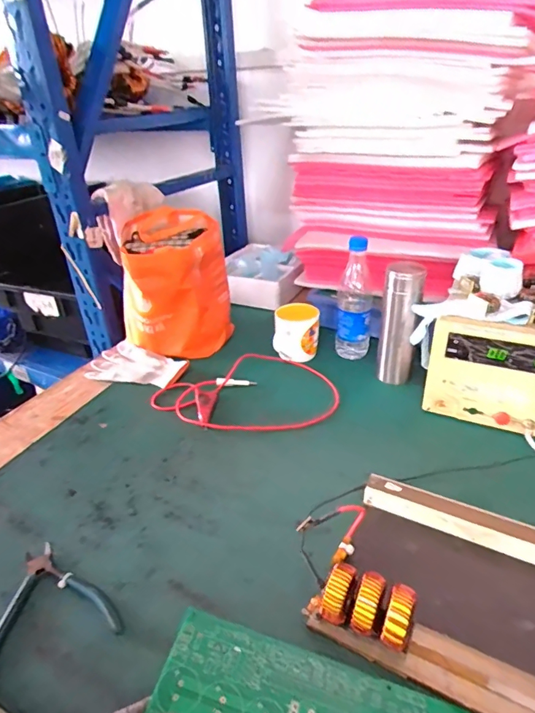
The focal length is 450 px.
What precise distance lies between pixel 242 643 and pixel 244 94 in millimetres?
1218

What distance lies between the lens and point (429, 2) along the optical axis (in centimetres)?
74.0

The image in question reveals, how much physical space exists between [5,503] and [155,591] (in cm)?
24.5

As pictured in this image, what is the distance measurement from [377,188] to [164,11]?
70.2 cm

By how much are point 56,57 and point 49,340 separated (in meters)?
0.704

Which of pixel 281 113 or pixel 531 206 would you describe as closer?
pixel 531 206

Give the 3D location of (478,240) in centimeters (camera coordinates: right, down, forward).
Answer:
(41.0, -22.4, 87.8)

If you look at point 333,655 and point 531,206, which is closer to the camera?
point 333,655

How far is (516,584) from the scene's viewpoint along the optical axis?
467mm

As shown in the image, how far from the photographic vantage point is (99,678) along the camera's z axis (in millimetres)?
406

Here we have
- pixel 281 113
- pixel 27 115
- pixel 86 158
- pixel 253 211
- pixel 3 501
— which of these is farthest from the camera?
pixel 253 211

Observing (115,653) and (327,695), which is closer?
(327,695)

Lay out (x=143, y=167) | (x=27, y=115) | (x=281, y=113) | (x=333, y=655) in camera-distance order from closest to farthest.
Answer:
(x=333, y=655)
(x=27, y=115)
(x=281, y=113)
(x=143, y=167)

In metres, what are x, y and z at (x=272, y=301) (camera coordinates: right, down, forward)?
(0.010, -0.125, 1.032)

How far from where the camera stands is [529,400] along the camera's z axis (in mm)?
639

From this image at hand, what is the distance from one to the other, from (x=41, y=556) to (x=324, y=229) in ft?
2.680

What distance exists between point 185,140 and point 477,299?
876mm

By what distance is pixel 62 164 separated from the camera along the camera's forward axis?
0.777m

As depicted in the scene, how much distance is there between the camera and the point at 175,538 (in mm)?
530

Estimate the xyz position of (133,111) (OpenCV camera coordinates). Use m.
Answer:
(-0.286, -0.522, 0.964)

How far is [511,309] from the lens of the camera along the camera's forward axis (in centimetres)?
63.3

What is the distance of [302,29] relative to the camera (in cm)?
80.7

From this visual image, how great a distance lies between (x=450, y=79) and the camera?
2.570 ft
